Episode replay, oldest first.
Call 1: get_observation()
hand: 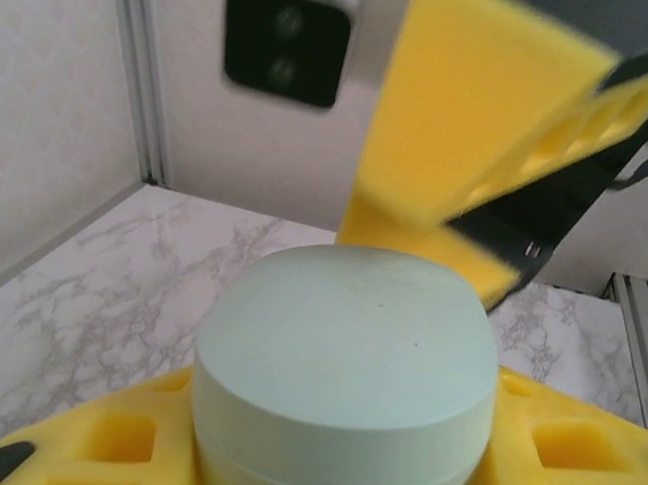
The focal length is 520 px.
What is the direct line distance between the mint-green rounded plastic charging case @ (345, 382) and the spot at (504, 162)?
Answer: 42 millimeters
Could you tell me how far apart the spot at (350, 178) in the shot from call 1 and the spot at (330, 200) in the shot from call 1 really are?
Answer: 52 millimeters
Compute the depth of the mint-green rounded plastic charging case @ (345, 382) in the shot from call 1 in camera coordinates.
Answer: 55 millimeters
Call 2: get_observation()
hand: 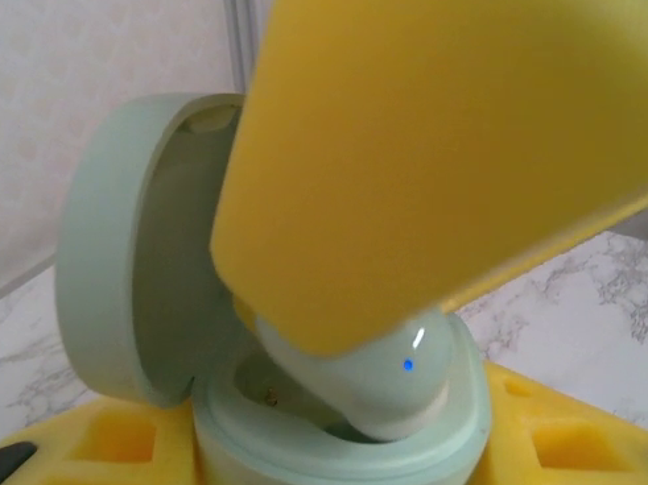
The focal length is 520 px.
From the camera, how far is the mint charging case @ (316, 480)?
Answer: 59 millimeters
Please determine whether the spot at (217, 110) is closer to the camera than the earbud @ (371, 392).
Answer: No
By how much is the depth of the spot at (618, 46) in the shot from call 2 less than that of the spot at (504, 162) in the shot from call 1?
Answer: 48 millimeters
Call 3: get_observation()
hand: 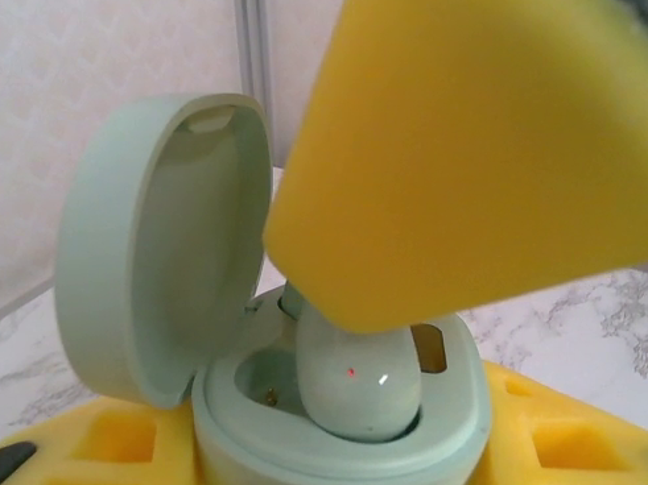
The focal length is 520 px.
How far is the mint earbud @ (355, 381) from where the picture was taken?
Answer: 56 millimeters
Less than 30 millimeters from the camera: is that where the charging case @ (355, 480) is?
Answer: No
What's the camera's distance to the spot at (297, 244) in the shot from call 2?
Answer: 41 millimeters
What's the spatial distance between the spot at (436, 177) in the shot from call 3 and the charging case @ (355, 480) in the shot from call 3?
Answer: 32 millimeters
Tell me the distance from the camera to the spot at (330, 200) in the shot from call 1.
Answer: 797 millimeters
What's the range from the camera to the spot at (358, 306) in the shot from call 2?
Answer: 40 millimeters
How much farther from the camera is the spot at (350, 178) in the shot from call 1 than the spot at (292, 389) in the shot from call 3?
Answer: 698 millimeters
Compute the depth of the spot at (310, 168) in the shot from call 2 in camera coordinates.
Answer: 38 millimeters
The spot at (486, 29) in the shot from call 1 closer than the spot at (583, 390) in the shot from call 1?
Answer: Yes
